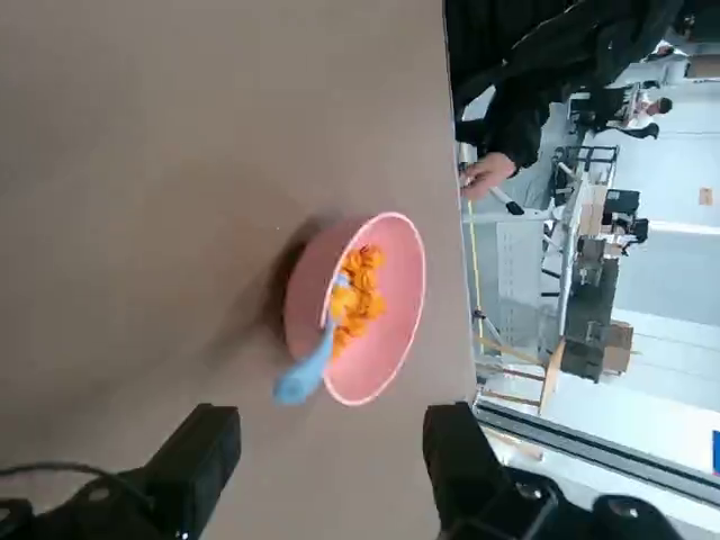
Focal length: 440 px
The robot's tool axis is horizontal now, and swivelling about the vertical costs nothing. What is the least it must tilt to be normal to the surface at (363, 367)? About 21 deg.
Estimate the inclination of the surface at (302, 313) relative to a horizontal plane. About 70 deg.
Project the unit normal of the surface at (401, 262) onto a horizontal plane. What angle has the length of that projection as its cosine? About 16 deg.
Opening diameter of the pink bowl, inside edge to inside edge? About 13 centimeters.
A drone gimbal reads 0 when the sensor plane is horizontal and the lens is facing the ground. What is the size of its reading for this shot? About 59 deg.
